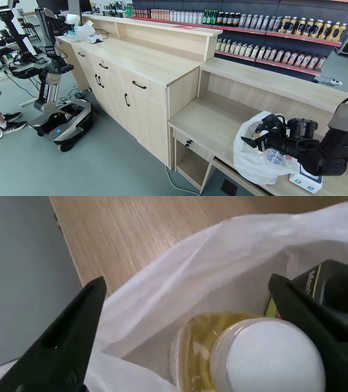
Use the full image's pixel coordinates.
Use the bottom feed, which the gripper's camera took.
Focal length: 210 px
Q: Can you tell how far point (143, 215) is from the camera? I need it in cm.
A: I'd say 22.0 cm.
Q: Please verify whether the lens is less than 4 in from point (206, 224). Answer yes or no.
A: no
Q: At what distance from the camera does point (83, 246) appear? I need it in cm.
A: The camera is 20.7 cm from point (83, 246).
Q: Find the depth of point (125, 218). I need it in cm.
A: Roughly 21.8 cm.
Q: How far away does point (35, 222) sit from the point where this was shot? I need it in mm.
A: It's about 839 mm away.
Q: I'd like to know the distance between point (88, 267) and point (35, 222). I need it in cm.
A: Approximately 84.9 cm.
